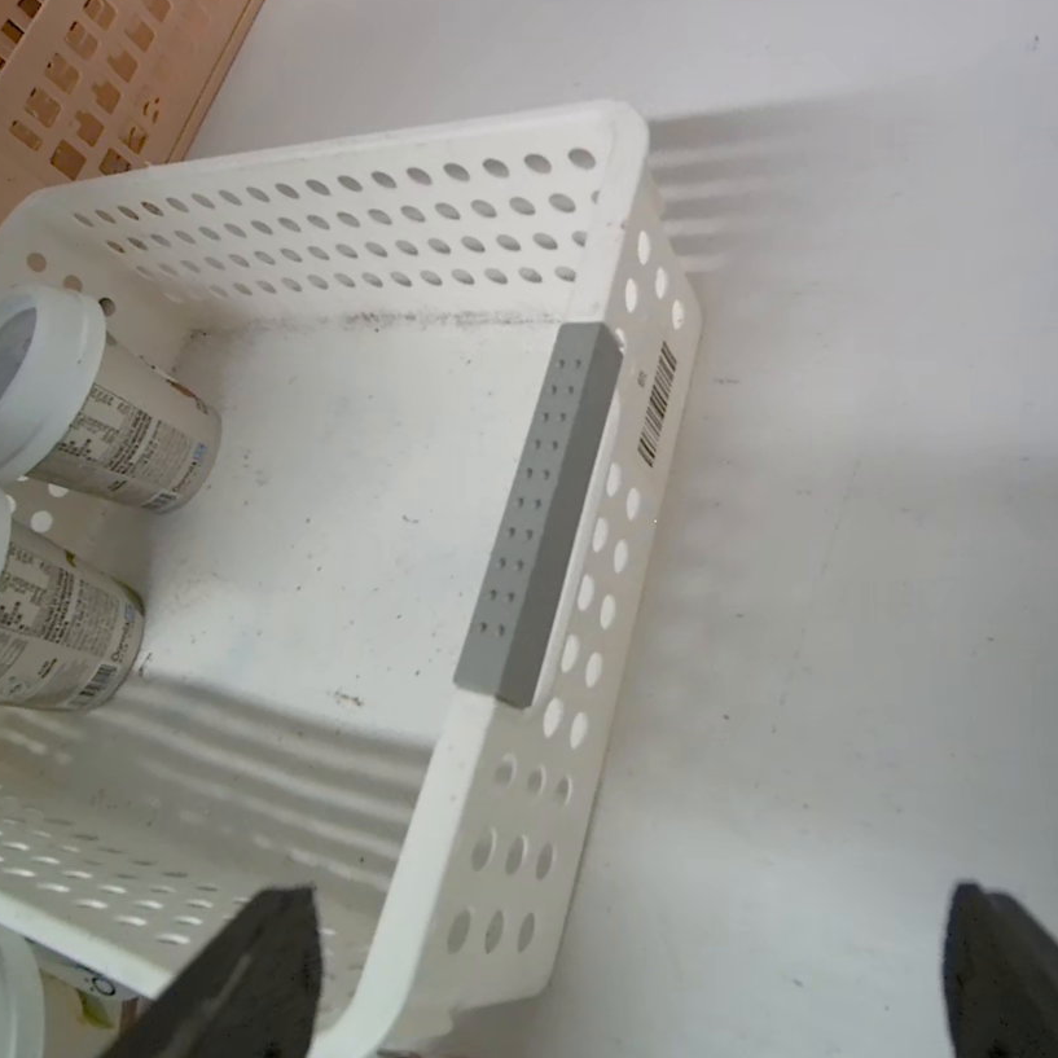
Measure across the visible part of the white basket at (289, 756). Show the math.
True span ≈ 22.0 cm
Edges: (85, 963), (517, 117)
Apparent span = √((517 - 85)² + (963 - 117)²) = 950 px
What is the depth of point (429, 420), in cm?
32.4
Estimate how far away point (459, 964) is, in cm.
17.5
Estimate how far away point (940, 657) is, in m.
0.218
